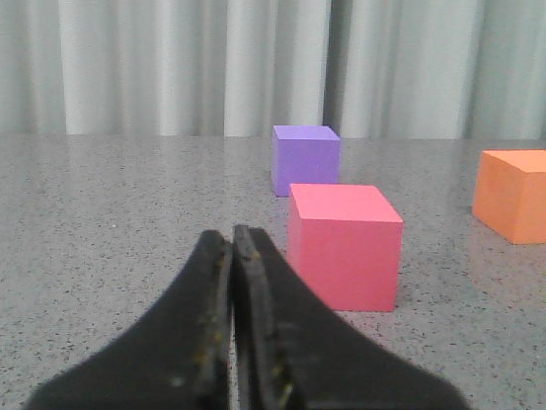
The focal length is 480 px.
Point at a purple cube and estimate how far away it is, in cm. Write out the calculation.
Position in the image: (306, 159)
Edge pixels: (273, 161), (340, 161)
Apparent span = 340 - 273 = 67 px
True span: about 6.5 cm
Distance = focal length * true span / apparent span = 480 * 6.5 / 67 = 46.6 cm
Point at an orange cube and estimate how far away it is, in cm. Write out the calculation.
Position in the image: (511, 195)
Edge pixels: (508, 149), (508, 241)
Apparent span = 241 - 149 = 92 px
True span: about 8.0 cm
Distance = focal length * true span / apparent span = 480 * 8.0 / 92 = 41.7 cm
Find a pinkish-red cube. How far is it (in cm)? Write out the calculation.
Position in the image: (346, 247)
Edge pixels: (342, 310), (347, 185)
Apparent span = sqrt((347 - 342)^2 + (310 - 185)^2) = 125 px
True span: about 8.1 cm
Distance = focal length * true span / apparent span = 480 * 8.1 / 125 = 31.1 cm
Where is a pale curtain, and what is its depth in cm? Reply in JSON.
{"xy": [142, 35], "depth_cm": 68.7}
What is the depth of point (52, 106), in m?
0.718
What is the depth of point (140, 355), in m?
0.065
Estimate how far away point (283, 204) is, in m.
0.461
